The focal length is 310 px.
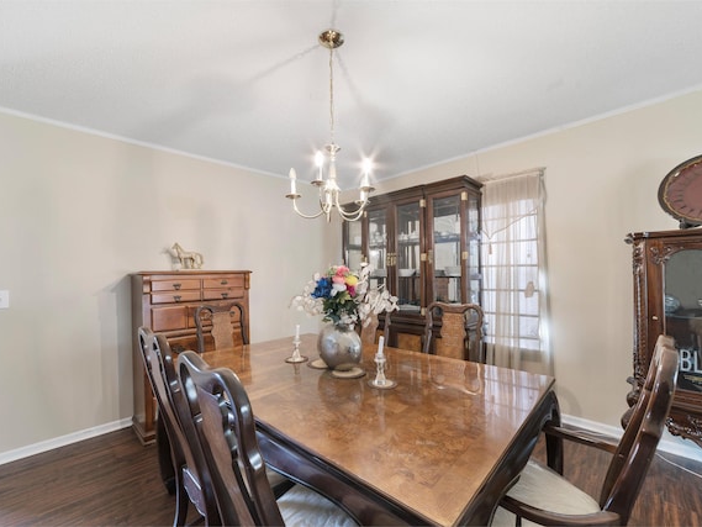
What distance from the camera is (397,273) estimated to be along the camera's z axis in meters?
3.21

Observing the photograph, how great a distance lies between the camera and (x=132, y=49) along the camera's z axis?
164 centimetres

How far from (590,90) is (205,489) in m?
2.99

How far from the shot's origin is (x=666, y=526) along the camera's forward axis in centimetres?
154

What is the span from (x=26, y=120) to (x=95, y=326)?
1610 millimetres

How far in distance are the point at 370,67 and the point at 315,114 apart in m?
0.66

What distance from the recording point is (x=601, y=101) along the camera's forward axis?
86.8 inches

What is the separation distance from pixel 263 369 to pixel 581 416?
2513 mm

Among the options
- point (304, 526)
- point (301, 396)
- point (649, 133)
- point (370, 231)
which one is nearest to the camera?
point (304, 526)

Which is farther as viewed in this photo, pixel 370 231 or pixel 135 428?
pixel 370 231

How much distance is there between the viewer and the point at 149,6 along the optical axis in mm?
1380

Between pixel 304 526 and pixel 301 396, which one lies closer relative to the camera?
pixel 304 526

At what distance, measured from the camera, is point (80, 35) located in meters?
1.53

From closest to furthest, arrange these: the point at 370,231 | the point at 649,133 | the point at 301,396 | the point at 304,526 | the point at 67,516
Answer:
the point at 304,526, the point at 301,396, the point at 67,516, the point at 649,133, the point at 370,231

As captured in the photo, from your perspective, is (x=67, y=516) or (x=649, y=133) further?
(x=649, y=133)

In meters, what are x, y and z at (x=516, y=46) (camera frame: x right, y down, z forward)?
(0.87, -1.14, 1.65)

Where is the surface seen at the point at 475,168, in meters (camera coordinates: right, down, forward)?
(1.22, -0.93, 3.06)

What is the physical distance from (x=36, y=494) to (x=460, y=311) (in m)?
2.80

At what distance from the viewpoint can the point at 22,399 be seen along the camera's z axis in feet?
7.23

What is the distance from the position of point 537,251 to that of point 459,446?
2.22 m

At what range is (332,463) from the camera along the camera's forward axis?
2.79ft

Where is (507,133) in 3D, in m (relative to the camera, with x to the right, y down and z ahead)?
(1.34, -1.11, 2.68)

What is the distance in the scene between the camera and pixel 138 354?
2.60 m
